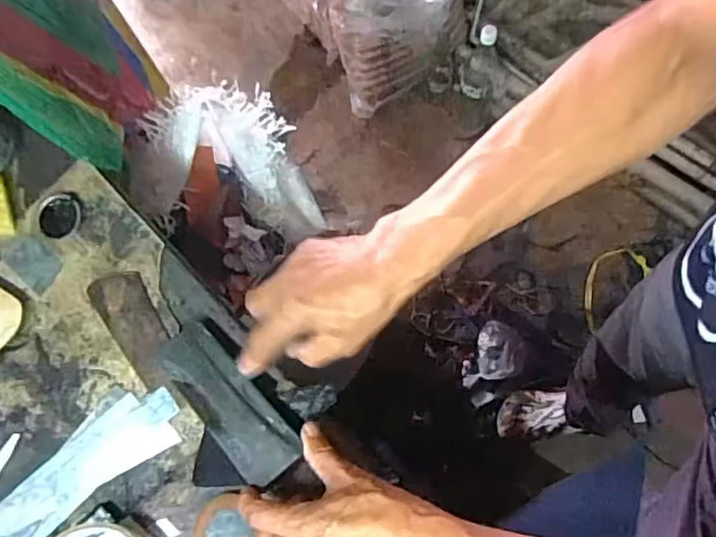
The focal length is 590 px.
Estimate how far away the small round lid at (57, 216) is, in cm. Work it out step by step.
Edges: (59, 192), (59, 239)
Real size ≈ 4.3 cm
Size in the image = 239 - 192 = 47 px
Depth = focal length · real size / size in the image = 590 · 4.3 / 47 = 54.0 cm
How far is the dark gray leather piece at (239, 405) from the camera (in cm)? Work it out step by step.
Edges: (182, 329), (284, 474)
Real size ≈ 14.4 cm
Size in the image = √((284 - 182)² + (474 - 329)²) = 177 px
Depth = focal length · real size / size in the image = 590 · 14.4 / 177 = 48.0 cm
